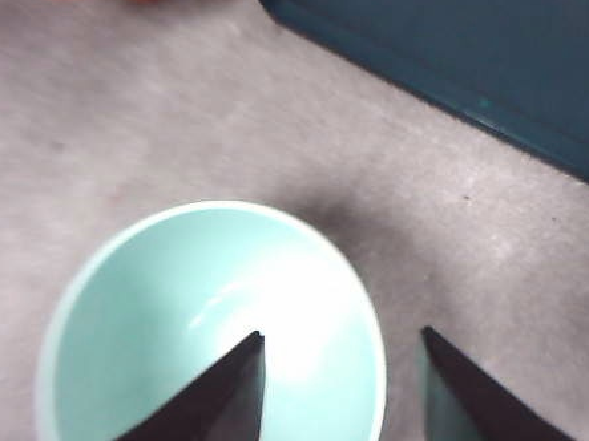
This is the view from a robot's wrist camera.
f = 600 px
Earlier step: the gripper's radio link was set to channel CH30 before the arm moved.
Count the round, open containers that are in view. One
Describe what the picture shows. Two dark gripper fingers reach in from the bottom edge over a pale teal bowl on a mottled greyish surface, with a dark blue-teal object at the top right and a bit of something red at the top left.
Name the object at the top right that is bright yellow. The object there is dark blue-teal, not yellow.
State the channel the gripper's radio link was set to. CH30
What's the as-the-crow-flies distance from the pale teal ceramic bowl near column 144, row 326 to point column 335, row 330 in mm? 76 mm
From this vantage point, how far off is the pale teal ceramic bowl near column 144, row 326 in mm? 245 mm
